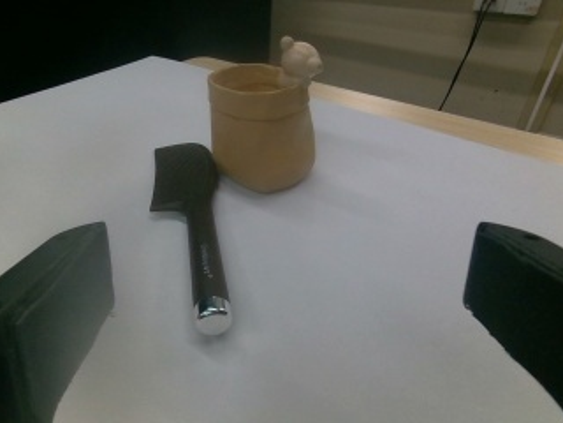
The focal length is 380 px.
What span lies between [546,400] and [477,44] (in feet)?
4.530

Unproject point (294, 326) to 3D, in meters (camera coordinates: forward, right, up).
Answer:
(0.200, 0.007, -0.060)

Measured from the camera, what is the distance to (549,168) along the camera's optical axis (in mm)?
323

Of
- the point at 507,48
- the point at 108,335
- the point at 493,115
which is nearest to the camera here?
the point at 108,335

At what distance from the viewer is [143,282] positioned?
223 mm

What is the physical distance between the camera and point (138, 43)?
91.0 cm

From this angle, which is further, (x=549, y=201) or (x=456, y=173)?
(x=456, y=173)

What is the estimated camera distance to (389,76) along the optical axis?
152.2 cm

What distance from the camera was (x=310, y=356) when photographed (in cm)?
18.7

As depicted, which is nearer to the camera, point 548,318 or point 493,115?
point 548,318

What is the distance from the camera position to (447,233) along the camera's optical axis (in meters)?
0.258

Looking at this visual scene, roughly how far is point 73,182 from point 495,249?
1.041ft

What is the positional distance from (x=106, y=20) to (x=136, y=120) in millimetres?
576

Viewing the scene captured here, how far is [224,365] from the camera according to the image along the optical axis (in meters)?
0.183

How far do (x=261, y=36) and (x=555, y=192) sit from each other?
1234 mm

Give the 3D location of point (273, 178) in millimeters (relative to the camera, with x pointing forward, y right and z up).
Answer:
(286, -6, 24)

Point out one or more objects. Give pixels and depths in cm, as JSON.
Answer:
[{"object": "tan cup", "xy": [263, 124], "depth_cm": 26.4}, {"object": "black comb", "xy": [197, 238], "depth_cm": 23.1}]

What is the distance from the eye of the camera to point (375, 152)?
1.137 feet
